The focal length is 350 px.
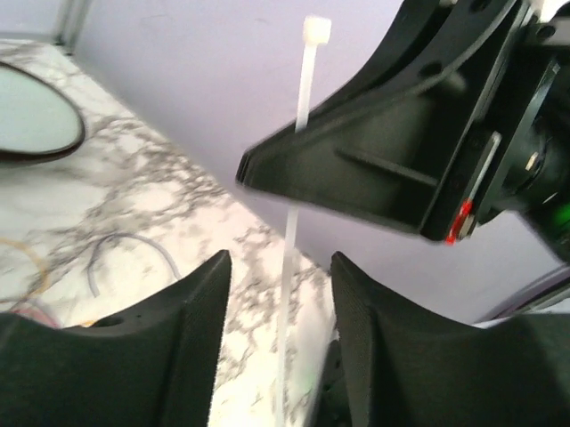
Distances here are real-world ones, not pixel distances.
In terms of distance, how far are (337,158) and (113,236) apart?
385 millimetres

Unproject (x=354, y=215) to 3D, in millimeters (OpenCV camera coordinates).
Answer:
(28, 0, 142)

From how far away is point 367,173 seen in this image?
0.458ft

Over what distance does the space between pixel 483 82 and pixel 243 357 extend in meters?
0.395

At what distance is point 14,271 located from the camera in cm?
33.8

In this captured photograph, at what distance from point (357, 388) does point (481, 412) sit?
5.9cm

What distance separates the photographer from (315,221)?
2.360ft

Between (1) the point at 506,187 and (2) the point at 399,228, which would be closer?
(2) the point at 399,228

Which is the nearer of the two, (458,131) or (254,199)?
(458,131)

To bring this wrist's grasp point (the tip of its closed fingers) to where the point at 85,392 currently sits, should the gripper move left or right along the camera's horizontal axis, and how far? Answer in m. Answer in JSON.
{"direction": "left", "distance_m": 0.022}

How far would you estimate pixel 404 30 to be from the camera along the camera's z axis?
0.151 meters

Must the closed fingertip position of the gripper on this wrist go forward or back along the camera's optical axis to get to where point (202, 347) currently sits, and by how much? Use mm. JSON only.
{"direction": "back", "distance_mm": 50}

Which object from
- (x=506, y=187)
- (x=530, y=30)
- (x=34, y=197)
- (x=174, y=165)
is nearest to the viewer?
(x=530, y=30)

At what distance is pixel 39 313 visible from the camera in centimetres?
32.7

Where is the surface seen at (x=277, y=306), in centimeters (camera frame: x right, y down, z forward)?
(-1.1, 13.8, 52.4)

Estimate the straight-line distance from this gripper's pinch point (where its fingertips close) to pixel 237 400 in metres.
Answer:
0.307

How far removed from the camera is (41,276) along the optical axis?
0.350 metres

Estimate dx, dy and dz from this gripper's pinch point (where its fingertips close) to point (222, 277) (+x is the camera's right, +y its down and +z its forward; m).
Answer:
(-0.017, 0.006, -0.019)

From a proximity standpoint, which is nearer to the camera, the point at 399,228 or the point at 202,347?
the point at 202,347

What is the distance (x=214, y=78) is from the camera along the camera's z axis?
25.71 inches

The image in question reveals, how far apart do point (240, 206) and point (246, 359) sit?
28.8 centimetres

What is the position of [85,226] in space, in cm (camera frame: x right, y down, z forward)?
(-24.1, 1.4, 41.9)

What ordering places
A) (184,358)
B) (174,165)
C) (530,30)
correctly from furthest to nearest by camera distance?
(174,165) → (530,30) → (184,358)

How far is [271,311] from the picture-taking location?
1.673 ft

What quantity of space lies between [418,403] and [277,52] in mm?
628

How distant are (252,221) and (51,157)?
321 mm

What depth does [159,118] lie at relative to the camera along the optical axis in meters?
0.717
